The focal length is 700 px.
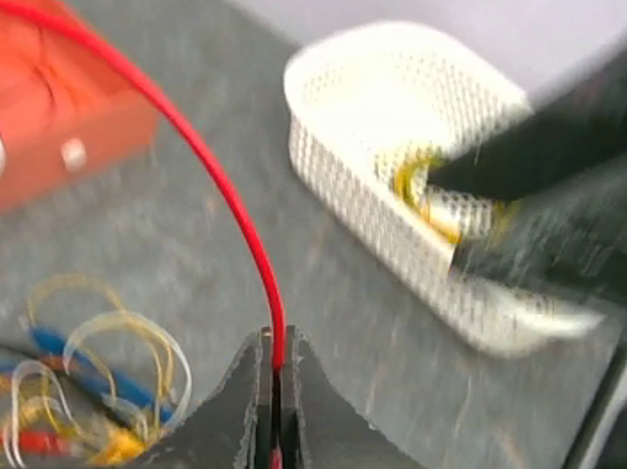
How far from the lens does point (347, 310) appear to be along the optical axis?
1.954 ft

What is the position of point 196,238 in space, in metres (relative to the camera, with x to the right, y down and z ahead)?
(-0.101, 0.004, 0.598)

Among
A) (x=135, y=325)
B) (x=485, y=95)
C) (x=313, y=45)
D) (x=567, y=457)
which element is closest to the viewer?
(x=135, y=325)

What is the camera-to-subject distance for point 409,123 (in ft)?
2.536

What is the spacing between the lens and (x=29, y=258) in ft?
1.768

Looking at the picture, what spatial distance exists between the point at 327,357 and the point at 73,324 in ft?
0.654

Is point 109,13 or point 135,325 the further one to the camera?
point 109,13

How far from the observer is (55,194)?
586mm

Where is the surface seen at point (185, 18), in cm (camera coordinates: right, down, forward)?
(-14.6, -24.5, 79.6)

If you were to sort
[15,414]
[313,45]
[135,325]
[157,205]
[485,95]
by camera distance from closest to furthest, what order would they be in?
[15,414] < [135,325] < [157,205] < [485,95] < [313,45]

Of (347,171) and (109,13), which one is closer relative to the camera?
(347,171)

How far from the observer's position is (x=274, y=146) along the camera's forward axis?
27.58 inches

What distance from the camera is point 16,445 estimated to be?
0.433 metres

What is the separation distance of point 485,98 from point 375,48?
0.411ft

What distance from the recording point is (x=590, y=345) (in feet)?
2.127

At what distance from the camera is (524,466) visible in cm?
54.6

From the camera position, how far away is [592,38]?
0.679 m

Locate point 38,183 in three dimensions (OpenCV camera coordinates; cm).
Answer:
(-22.8, -4.2, 56.9)

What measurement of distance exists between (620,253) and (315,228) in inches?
18.73

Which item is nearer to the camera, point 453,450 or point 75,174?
point 453,450

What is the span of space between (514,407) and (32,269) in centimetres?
40.5

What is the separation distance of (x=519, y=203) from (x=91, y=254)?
410mm

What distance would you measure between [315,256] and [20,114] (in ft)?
0.979
